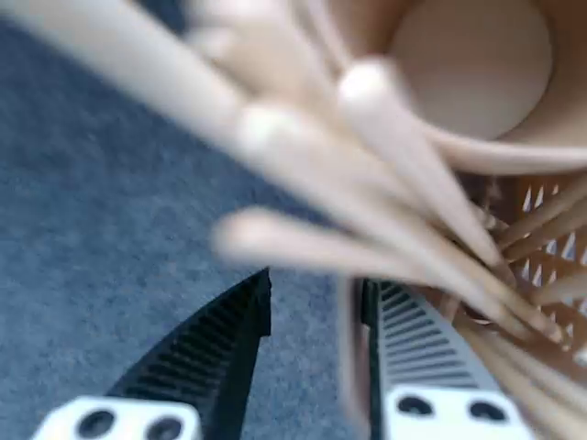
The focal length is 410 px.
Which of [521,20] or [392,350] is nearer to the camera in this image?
[392,350]

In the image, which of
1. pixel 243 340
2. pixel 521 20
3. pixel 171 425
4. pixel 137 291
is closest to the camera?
pixel 171 425

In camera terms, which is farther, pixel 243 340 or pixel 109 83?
pixel 109 83

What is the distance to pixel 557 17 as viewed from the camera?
8.04 inches

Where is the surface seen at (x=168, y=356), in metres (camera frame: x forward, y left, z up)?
(0.092, 0.028, -0.030)

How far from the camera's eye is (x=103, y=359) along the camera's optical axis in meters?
0.278

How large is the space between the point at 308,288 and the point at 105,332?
0.140 meters

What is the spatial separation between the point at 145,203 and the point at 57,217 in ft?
0.210

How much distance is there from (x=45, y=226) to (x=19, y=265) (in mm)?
35

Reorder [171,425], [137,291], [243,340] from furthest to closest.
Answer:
[137,291]
[243,340]
[171,425]

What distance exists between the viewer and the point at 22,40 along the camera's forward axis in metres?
0.263

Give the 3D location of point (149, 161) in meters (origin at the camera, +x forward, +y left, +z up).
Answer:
(0.257, 0.089, 0.037)

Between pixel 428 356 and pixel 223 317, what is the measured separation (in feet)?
0.167

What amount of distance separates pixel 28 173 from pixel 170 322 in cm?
13.5

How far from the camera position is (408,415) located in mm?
75

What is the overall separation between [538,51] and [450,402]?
0.685 feet

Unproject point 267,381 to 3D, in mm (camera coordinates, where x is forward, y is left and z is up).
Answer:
(258, 16, -100)

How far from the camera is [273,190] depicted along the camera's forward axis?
0.245 m

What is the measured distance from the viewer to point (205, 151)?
0.250 metres

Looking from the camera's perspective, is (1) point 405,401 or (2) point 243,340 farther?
(2) point 243,340

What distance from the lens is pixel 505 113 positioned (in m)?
0.222

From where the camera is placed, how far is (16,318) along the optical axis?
0.947 ft

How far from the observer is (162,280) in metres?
0.265
